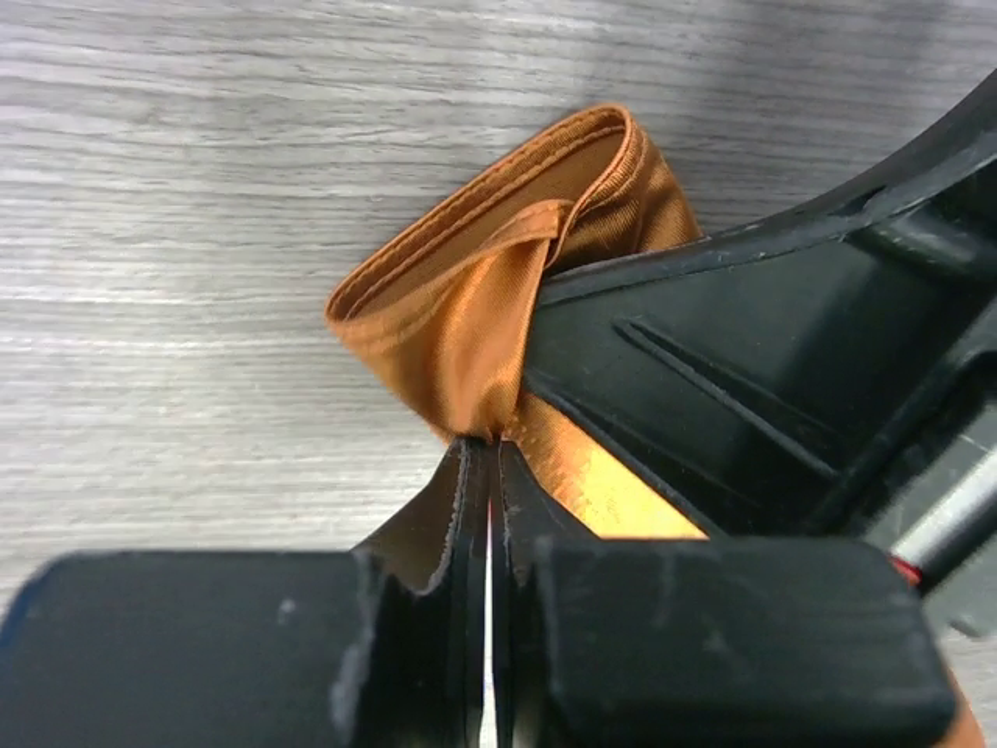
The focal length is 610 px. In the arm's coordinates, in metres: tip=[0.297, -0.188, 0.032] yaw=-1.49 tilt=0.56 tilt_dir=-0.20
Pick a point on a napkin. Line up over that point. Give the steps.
Napkin: at (468, 296)
Where the gripper would land: (474, 421)
Error right in the picture ≈ -0.004 m
Error up in the picture ≈ 0.039 m
Picture right, in the arm's axes = (cos(yaw), sin(yaw)) = (cos(-1.49), sin(-1.49)) = (0.081, -0.997)
Picture up, in the arm's axes = (-sin(yaw), cos(yaw)) = (0.997, 0.081)
Move = error right × picture right + error up × picture up = -0.004 × (0.081, -0.997) + 0.039 × (0.997, 0.081) = (0.039, 0.007) m
Target = tip + move = (0.297, -0.188) + (0.039, 0.007) = (0.336, -0.181) m
Length of the move = √(0.039² + 0.007²) = 0.040 m
Already lined up (within 0.02 m)? 0.040 ≥ 0.02, so no
